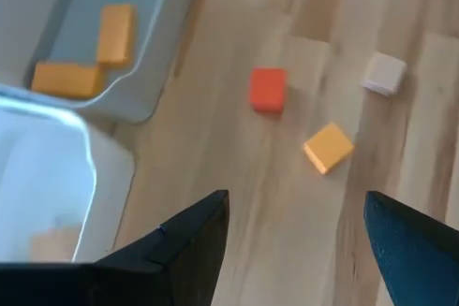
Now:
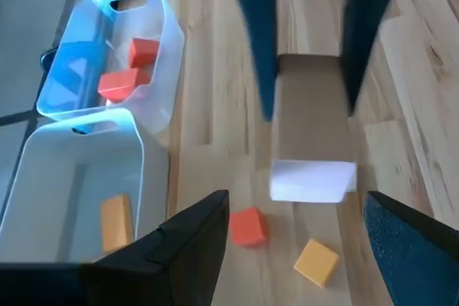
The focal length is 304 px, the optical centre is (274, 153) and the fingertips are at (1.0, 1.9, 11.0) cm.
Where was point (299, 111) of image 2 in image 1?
out of view
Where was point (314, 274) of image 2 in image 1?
[324, 157]
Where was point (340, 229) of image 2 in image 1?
[359, 126]
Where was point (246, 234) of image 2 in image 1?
[262, 96]
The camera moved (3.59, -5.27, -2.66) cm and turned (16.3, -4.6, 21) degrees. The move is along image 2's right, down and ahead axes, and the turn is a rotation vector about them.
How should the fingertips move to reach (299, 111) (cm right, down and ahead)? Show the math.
In image 1: out of view, so can't triangulate
Estimated depth ≈ 12.2 cm
Right of the camera = (x - centre x) × depth / focal length = (299 - 274) × 12.2 / 304 = 1.0 cm
Down from the camera = (y - centre y) × depth / focal length = (111 - 153) × 12.2 / 304 = -1.7 cm
Offset = (right, down, depth) - fingertips = (1.0, -1.7, 12.2) - (1.0, 1.9, 11.0) = (0.0, -3.6, 1.2) cm
Between the fingers? no
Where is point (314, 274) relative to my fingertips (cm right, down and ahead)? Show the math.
In image 1: (324, 157)
Lens distortion: small
Without the rotation = (324, 157) rotated by (-16.3, 4.6, -21) degrees = (366, 221)
Parallax in y = 221 - 274 = -53 px
Pixels from centre = 221 - 153 = 68 px
Depth = (focal length × move down - pixels from centre × move ahead) / parallax = (304 × (-5.27) - 68 × (-2.66)) / (-53) = (-1602.08 - (-180.88)) / (-53) = -1421.2 / (-53) = 26.8 cm
Right of the camera = (x - centre x) × depth / focal length = (314 - 274) × 26.8 / 304 = 3.5 cm
Down from the camera = (y - centre y) × depth / focal length = (274 - 153) × 26.8 / 304 = 10.7 cm
Offset = (right, down, depth) - fingertips = (3.5, 10.7, 26.8) - (1.0, 1.9, 11.0) = (2.5, 8.8, 15.8) cm
Between the fingers? no
